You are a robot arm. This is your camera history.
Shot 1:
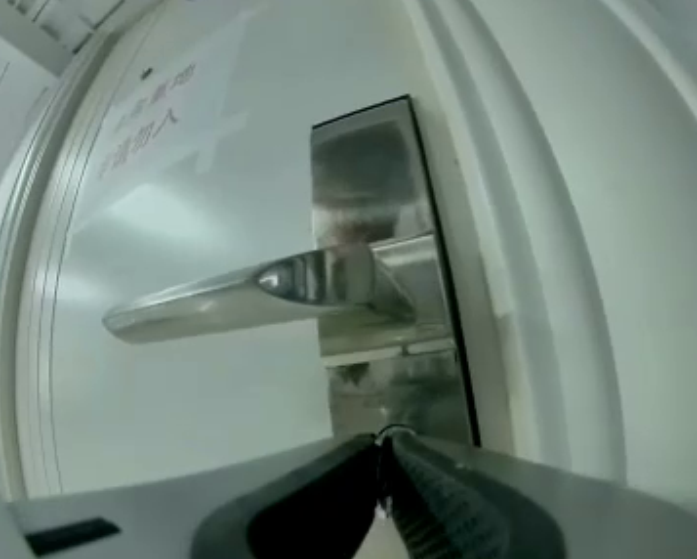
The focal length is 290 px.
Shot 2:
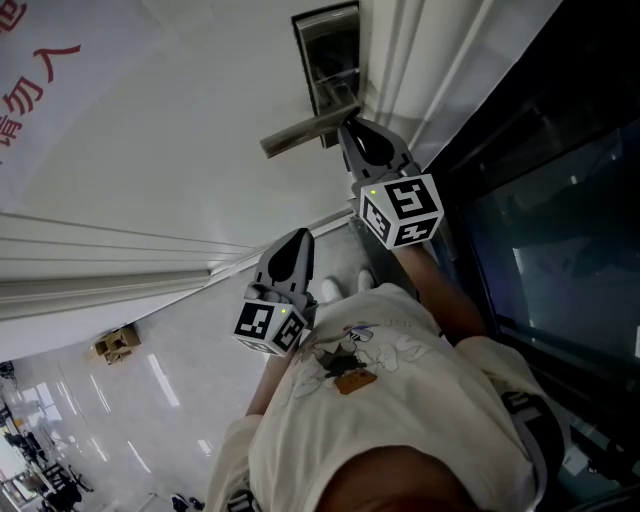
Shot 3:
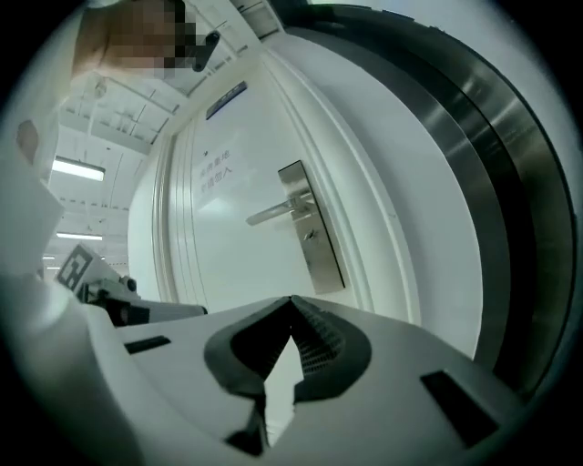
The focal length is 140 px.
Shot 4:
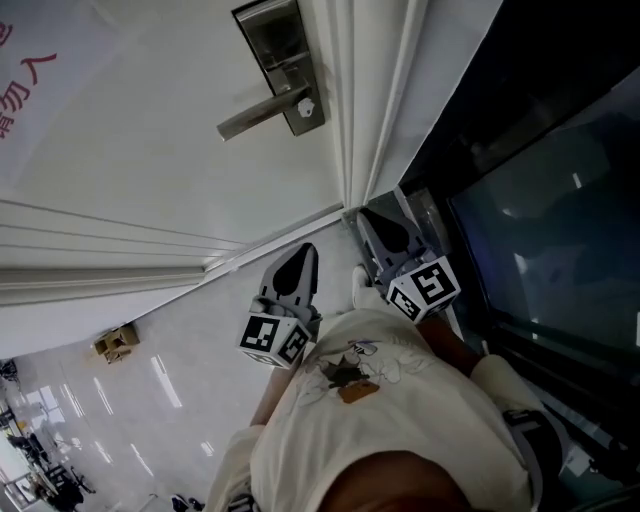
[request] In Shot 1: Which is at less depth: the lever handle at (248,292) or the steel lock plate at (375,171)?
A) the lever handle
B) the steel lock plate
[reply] A
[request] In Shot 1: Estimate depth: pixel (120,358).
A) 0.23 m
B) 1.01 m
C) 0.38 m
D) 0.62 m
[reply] A
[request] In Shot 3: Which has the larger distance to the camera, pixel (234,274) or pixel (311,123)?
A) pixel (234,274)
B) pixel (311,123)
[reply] A
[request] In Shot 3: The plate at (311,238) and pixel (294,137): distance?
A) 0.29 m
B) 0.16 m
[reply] A
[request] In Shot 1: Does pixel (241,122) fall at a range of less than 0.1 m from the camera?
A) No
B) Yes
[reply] A
